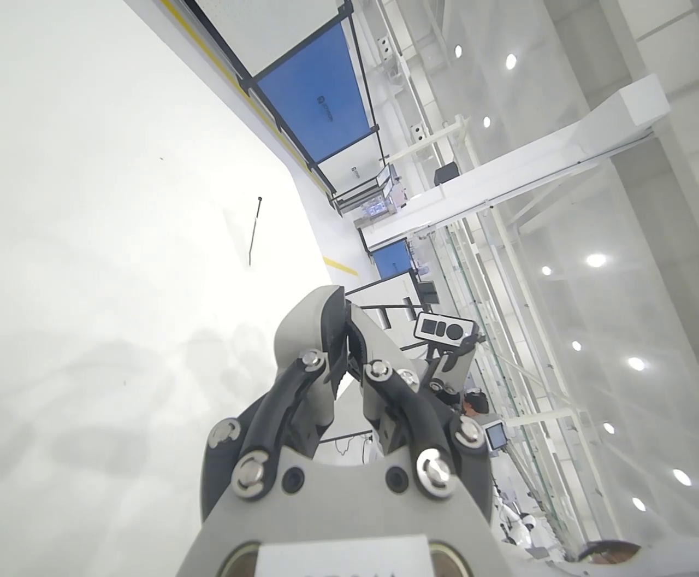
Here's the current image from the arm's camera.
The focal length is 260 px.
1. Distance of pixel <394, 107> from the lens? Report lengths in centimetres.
410.0 cm.
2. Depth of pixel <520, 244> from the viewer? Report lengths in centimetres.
428.4 cm.
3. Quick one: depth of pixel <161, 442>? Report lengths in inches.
6.8 in.
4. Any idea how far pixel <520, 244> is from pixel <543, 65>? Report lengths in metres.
2.434 m.
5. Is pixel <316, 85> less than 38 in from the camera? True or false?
False.
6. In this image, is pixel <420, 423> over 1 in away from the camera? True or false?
True.
